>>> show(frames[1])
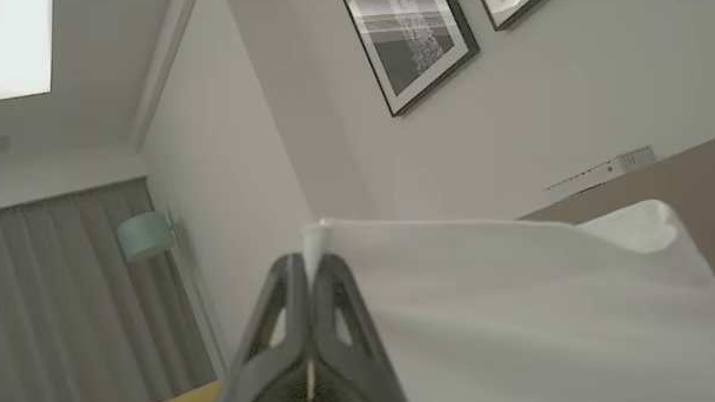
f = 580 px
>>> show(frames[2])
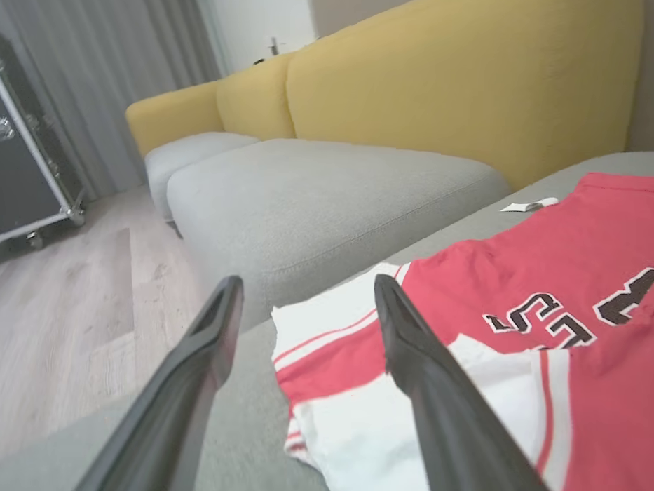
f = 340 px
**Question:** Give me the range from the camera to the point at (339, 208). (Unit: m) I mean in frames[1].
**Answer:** around 2.05 m

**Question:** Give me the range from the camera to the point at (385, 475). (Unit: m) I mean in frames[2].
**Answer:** around 0.17 m

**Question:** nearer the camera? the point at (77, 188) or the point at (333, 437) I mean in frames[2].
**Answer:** the point at (333, 437)

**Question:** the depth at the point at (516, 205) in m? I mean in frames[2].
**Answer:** around 0.43 m

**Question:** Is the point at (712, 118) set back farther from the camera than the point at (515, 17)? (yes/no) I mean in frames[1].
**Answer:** no

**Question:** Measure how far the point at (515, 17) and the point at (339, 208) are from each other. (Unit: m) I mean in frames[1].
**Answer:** around 0.86 m

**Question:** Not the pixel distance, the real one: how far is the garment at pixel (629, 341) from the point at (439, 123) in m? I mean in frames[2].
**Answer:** around 0.72 m

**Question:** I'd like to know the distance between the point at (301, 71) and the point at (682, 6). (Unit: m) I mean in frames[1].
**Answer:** around 1.32 m

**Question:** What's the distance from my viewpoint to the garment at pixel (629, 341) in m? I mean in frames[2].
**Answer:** around 0.19 m

